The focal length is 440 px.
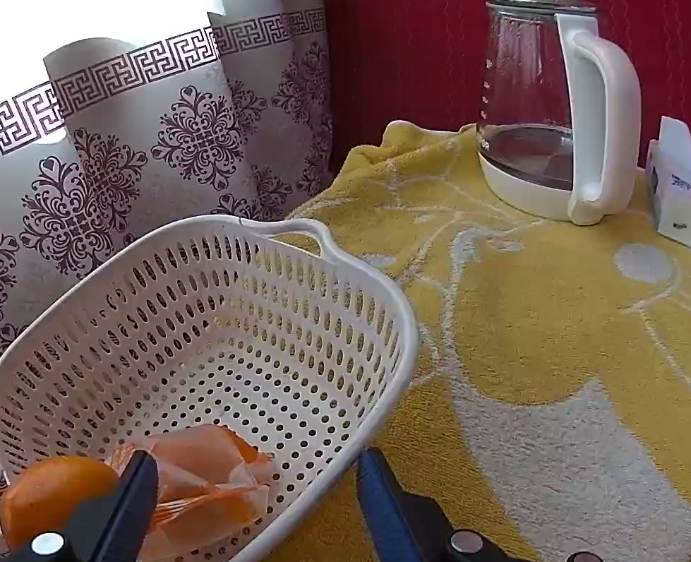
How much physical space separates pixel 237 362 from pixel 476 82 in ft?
2.32

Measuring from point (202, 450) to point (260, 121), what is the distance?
0.62m

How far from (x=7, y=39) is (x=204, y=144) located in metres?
0.30

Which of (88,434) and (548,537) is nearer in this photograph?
(548,537)

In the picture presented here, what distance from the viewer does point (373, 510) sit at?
0.10 meters

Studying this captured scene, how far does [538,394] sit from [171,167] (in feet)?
1.68

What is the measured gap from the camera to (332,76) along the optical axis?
34.04 inches

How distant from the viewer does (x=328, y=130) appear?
0.88m

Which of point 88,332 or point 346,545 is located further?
point 88,332

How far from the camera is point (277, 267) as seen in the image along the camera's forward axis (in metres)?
0.22

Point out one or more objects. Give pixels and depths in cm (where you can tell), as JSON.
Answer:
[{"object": "wrapped fruit", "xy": [205, 481]}, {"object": "table", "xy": [543, 375], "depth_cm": 22.3}, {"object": "basket", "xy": [205, 333], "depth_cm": 24.8}, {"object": "kettle", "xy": [554, 100], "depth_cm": 30.9}]

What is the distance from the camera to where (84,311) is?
19.6 cm

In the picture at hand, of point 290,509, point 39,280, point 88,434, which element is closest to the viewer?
point 290,509

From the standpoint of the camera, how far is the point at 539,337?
24.3 cm

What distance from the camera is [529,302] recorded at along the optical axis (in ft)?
0.87

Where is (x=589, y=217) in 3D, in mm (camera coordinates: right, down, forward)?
(212, -61, 331)

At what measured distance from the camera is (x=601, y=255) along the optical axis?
300mm

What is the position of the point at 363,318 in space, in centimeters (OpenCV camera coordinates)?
(0.8, 1.7, 19.6)
